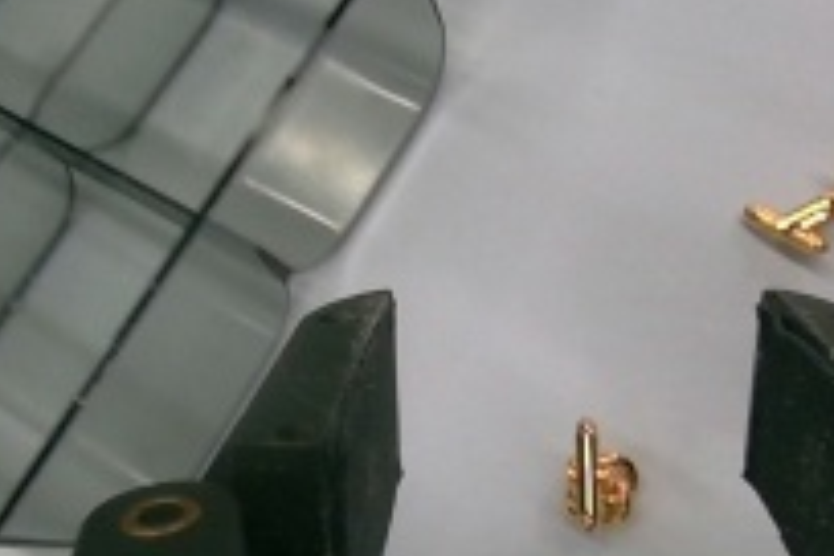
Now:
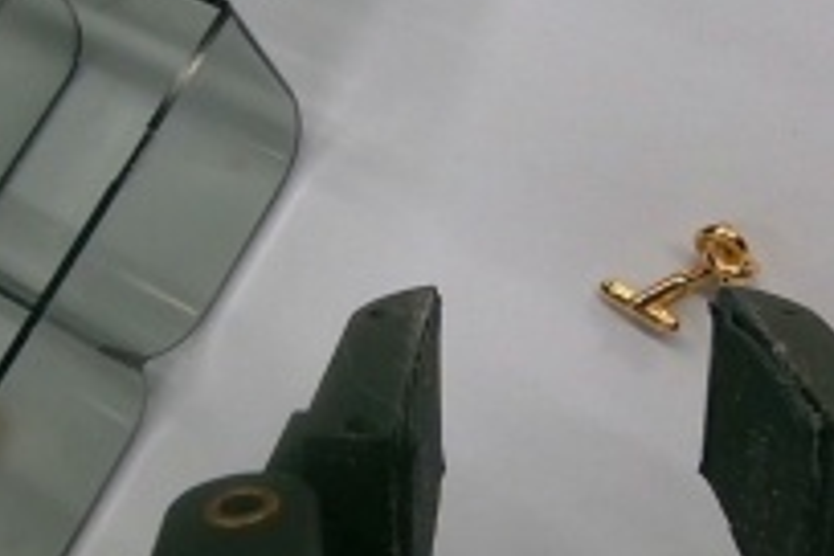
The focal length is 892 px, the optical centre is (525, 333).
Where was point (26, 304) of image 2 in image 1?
[180, 224]
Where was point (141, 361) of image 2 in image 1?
[286, 275]
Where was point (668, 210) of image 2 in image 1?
[811, 143]
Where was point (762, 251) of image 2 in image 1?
out of view
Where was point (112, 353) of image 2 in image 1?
[267, 261]
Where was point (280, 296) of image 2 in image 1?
[419, 222]
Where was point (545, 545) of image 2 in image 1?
[691, 464]
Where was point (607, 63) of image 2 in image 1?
[746, 2]
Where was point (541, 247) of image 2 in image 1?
[683, 176]
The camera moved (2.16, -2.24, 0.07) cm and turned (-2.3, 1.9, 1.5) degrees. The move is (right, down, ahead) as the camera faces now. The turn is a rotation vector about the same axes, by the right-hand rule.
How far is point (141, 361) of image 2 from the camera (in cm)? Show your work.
Match in image 1: (286, 275)
Lens distortion: small
With the camera's turn undone = (286, 275) rotated by (2.3, -1.9, -1.5) degrees = (251, 245)
Parallax in y = 245 - 361 = -116 px
Pixels from centre = 245 - 333 = -88 px
Depth = (focal length × move down - pixels from centre × move ahead) / parallax = (892 × (-2.24) - (-88) × 0.07) / (-116) = (-1998.08 - (-6.16)) / (-116) = -1991.92 / (-116) = 17.2 cm
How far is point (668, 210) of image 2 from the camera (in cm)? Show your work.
Match in image 1: (811, 143)
Lens distortion: small
With the camera's turn undone = (811, 143) rotated by (2.3, -1.9, -1.5) degrees = (776, 100)
Parallax in y = 100 - 210 = -110 px
Pixels from centre = 100 - 333 = -233 px
Depth = (focal length × move down - pixels from centre × move ahead) / parallax = (892 × (-2.24) - (-233) × 0.07) / (-110) = (-1998.08 - (-16.31)) / (-110) = -1981.77 / (-110) = 18.0 cm
